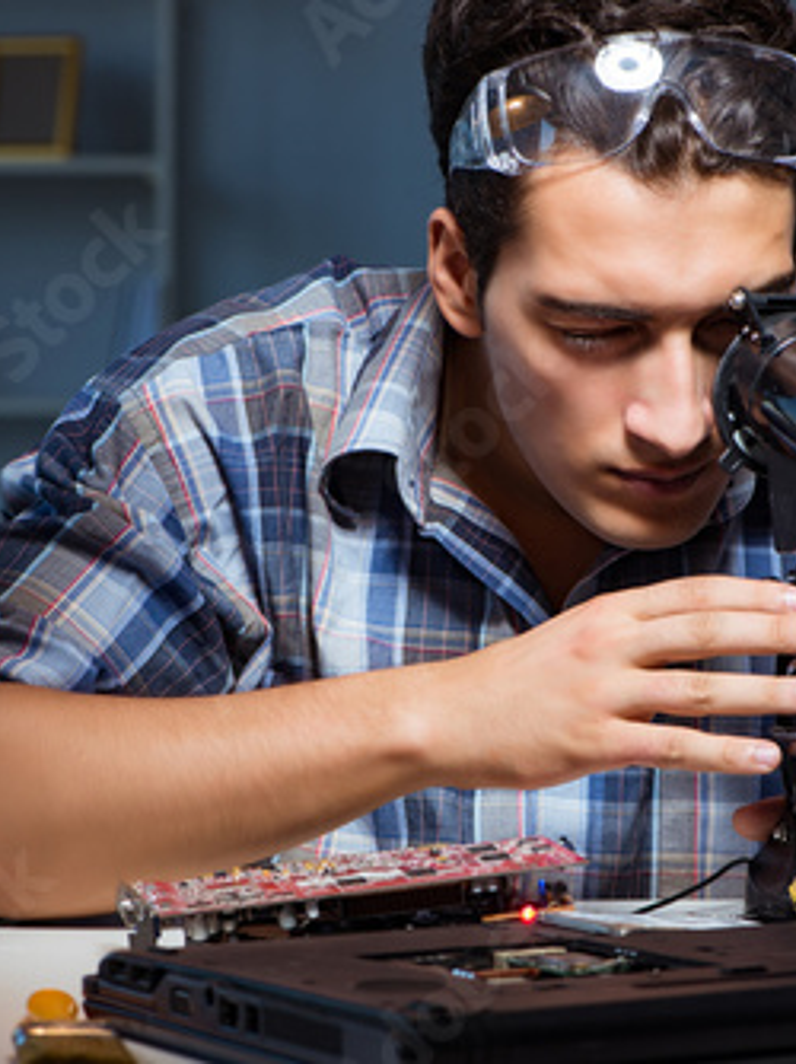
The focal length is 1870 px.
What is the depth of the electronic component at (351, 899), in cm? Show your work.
Endpoints: (117, 911), (582, 867)
Real size ≈ 25.8 cm
Apparent size = √((582 - 117)² + (911 - 867)²) = 467 px
Depth = focal length · real size / apparent size = 1870 · 25.8 / 467 = 103.3 cm
